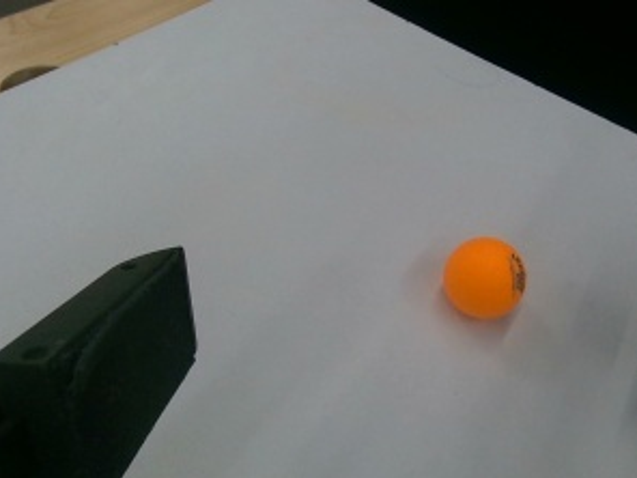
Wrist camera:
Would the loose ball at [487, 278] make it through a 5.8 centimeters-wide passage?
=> Yes
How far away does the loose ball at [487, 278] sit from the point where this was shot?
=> Maybe 8.5 inches.
